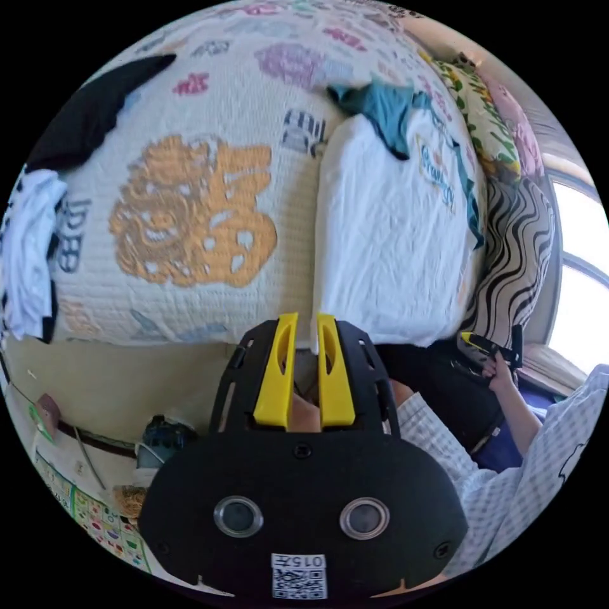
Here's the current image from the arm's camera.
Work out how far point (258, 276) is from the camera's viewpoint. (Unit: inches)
8.3 inches
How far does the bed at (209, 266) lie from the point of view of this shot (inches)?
7.1 inches
